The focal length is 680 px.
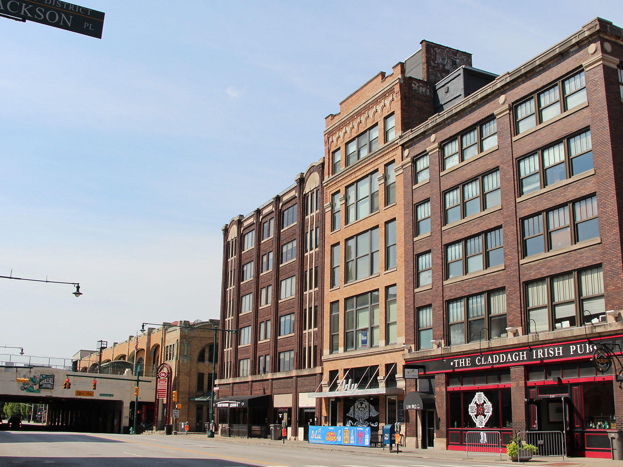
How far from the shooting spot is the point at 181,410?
2954 inches

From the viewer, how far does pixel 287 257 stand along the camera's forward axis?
56.1m

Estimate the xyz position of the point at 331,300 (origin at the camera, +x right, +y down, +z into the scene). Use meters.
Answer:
(1.35, 4.72, 47.63)

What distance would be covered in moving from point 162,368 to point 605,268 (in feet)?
185

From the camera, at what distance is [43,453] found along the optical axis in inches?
1028

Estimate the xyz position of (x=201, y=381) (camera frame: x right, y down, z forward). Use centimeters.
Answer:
(-1259, 1703, 7768)

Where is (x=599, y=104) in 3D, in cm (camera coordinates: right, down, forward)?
(1200, -540, 2866)

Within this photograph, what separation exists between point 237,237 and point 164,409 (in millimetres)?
26206

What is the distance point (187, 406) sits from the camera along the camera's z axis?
75.4 meters

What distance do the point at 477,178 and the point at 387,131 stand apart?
9.71 metres

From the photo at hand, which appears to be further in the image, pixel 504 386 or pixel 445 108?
pixel 445 108

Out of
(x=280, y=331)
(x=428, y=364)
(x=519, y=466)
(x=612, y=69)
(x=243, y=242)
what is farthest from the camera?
(x=243, y=242)

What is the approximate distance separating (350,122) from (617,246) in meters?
24.2

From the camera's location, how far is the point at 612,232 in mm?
27322

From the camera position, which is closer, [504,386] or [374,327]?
[504,386]

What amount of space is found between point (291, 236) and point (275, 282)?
432 cm

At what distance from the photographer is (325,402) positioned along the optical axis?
4628 centimetres

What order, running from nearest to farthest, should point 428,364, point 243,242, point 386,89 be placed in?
point 428,364 → point 386,89 → point 243,242

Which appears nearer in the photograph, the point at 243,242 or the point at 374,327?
the point at 374,327

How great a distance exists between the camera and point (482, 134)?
35702 mm

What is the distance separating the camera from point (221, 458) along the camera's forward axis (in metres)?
24.1

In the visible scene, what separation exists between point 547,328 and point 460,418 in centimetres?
738

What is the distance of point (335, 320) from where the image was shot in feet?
154
